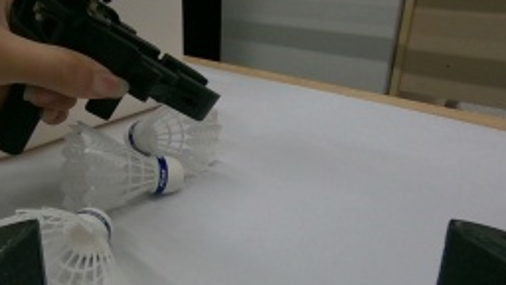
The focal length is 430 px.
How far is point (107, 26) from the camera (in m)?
0.246
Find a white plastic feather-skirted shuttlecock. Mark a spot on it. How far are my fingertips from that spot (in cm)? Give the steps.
Where the fingertips would meet: at (234, 234), depth ≈ 11.2 cm
White plastic feather-skirted shuttlecock: at (165, 135), depth ≈ 32.5 cm
Ahead = object depth − fingertip depth = 32.5 − 11.2 = 21.3 cm
Right of the fingertips ≈ -3.6 cm
Down from the fingertips ≈ -6.2 cm
Total distance = √(ahead² + right² + down²) = √(21.3² + (-3.6)² + (-6.2)²) = 22.5 cm
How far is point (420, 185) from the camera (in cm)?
30.0
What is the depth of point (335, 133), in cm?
38.6
